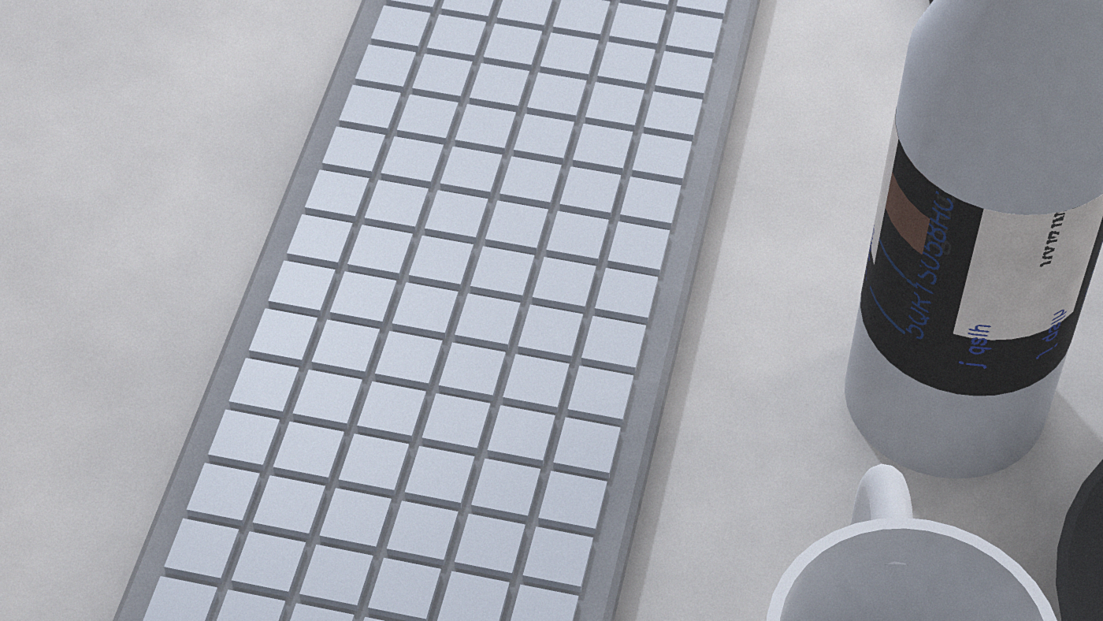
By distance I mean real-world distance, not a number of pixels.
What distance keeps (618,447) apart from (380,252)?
9.9 cm

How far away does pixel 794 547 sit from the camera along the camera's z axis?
0.62 metres

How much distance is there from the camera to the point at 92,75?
73.3cm

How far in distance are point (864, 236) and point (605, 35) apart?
0.364 ft

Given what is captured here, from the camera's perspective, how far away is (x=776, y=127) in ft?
2.37

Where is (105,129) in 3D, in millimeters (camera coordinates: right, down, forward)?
(-146, -59, 717)

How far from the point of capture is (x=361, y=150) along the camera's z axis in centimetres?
69.0

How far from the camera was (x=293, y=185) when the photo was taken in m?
0.68

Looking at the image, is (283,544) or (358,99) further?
(358,99)

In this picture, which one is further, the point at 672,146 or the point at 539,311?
the point at 672,146

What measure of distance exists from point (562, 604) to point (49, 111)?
26.0cm

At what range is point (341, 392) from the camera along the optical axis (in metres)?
0.63

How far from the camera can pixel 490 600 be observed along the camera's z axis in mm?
587

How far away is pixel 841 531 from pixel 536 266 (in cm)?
18.3

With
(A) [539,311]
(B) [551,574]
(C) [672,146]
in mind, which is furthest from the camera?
(C) [672,146]

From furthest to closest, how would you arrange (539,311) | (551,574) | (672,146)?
(672,146) → (539,311) → (551,574)

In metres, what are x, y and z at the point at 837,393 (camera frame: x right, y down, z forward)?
(0.085, 0.025, 0.653)

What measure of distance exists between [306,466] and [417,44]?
0.17 m

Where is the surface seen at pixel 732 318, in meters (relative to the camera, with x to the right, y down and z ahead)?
(0.055, 0.003, 0.670)

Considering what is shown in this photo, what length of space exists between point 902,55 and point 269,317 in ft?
0.79

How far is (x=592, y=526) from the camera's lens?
60.2 centimetres

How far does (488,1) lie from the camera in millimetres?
733
